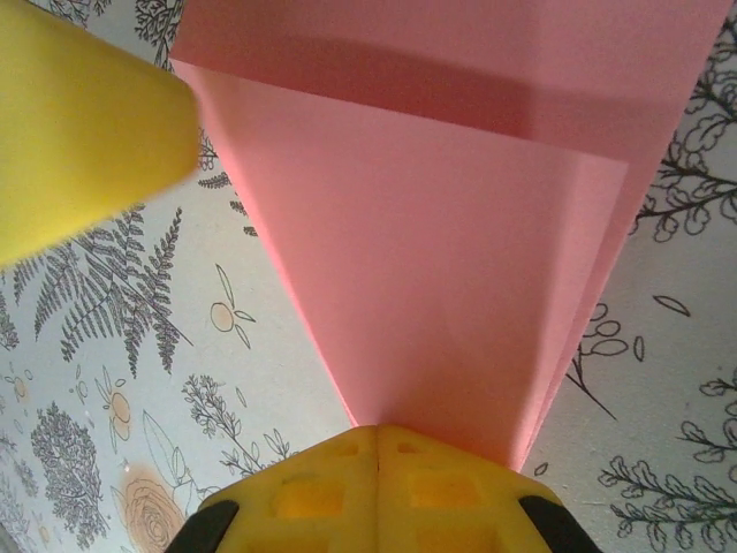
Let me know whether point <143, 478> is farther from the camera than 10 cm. Yes
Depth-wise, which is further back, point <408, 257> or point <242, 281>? point <242, 281>
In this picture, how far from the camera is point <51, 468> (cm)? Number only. 19.1
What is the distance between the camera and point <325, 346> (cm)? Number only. 9.8
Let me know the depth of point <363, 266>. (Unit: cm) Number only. 8.6
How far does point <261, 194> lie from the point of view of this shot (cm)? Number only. 9.9
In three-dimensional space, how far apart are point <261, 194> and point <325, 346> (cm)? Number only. 3.6
